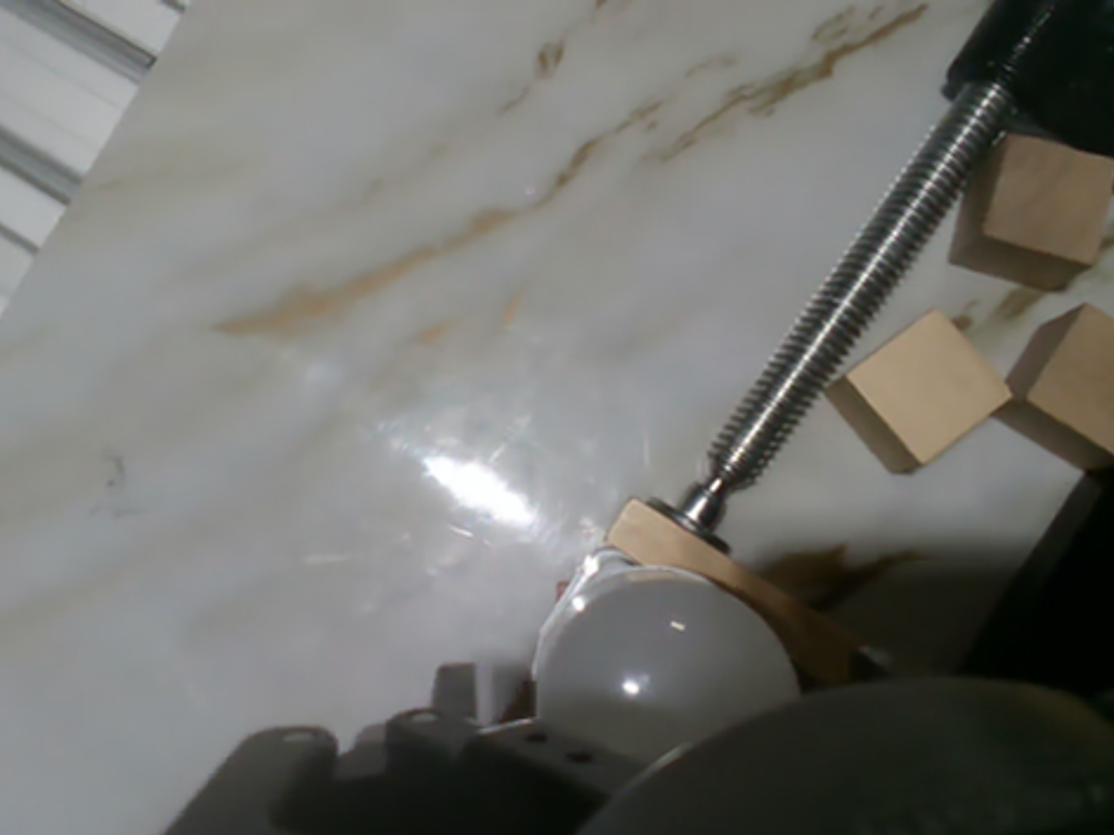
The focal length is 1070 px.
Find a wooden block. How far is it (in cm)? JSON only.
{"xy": [925, 389], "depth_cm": 27.7}
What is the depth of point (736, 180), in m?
0.315
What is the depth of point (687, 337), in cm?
31.2
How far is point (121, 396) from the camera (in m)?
0.330
